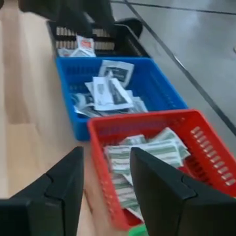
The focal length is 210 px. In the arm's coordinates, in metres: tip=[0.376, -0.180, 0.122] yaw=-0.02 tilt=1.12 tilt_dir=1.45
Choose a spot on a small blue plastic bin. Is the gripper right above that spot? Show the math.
Small blue plastic bin: at (155, 86)
Going straight down, the gripper lands at: (69, 230)
Offset right in the picture ≈ 0.110 m
Offset up in the picture ≈ 0.190 m
Picture right, in the arm's axes = (cos(yaw), sin(yaw)) = (cos(-0.02), sin(-0.02)) = (1.000, -0.020)
Picture up, in the arm's axes = (-sin(yaw), cos(yaw)) = (0.020, 1.000)
Move = offset right × picture right + offset up × picture up = 0.110 × (1.000, -0.020) + 0.190 × (0.020, 1.000) = (0.114, 0.188) m
Target = tip + move = (0.376, -0.180) + (0.114, 0.188) = (0.490, 0.008) m
Length of the move = √(0.114² + 0.188²) = 0.220 m
Lined up (within 0.02 m)? 0.220 ≥ 0.02, so no
